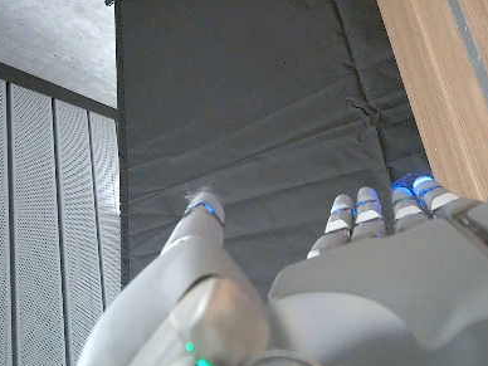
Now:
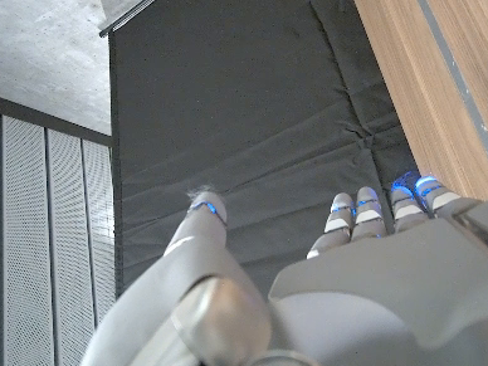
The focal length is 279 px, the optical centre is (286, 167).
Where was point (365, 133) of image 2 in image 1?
[371, 110]
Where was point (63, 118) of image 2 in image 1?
[70, 89]
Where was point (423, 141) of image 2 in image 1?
[430, 116]
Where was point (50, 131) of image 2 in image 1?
[58, 101]
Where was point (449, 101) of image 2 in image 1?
[459, 70]
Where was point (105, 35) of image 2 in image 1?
[110, 4]
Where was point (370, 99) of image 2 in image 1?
[379, 76]
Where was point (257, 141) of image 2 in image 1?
[262, 115]
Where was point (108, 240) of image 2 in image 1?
[115, 212]
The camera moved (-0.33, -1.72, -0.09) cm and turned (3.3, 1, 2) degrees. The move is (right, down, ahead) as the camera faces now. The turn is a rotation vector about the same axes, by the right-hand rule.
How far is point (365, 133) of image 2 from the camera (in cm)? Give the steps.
Match in image 1: (371, 110)
Lens distortion: small
Without the rotation = (371, 110) rotated by (-3.3, -1, -2) degrees = (363, 124)
Disparity in y = 124 - 133 = -9 px, too small to triangulate
Estimated depth ~ 64.3 cm
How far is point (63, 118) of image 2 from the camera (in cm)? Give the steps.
Match in image 1: (70, 89)
Lens distortion: small, but non-square pixels can throw off triangulation
Estimated depth ~ 156.8 cm
